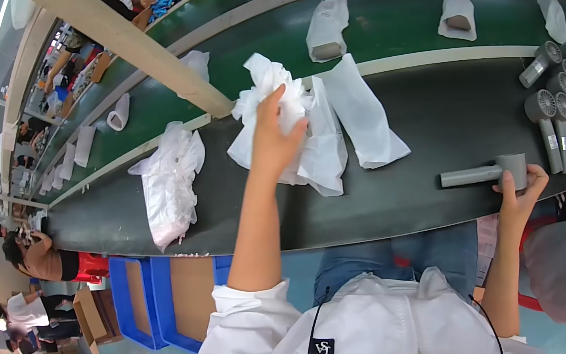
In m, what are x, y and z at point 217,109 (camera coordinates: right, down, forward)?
(-0.141, -0.144, 0.495)

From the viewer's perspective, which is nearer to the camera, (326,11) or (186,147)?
(326,11)

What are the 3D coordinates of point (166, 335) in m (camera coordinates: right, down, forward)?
(-0.647, 0.832, 0.989)

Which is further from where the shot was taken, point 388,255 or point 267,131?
point 388,255

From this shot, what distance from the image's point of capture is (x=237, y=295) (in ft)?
1.068

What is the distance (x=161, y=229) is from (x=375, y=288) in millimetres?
482

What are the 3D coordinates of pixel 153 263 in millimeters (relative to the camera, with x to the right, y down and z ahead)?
(-687, 440, 1092)

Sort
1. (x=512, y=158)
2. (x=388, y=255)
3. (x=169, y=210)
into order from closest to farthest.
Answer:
(x=512, y=158) < (x=169, y=210) < (x=388, y=255)

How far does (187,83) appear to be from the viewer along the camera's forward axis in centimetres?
41.1

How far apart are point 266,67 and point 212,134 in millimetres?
226

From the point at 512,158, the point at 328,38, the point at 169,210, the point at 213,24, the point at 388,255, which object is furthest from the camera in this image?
the point at 213,24

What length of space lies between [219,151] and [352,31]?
40.1 centimetres

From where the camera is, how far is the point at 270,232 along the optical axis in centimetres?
36.5

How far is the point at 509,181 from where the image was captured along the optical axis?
24.1 cm

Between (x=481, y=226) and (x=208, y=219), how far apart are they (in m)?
1.059

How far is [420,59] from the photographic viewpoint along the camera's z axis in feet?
1.228

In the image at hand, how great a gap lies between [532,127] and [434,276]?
0.369 metres

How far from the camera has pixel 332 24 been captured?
0.424 metres

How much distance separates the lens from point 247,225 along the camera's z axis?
365 millimetres

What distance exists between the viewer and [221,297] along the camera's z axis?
33.1cm

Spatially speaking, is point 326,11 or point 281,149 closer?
point 281,149

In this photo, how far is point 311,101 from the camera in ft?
1.368

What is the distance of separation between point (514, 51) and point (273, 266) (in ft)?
2.147
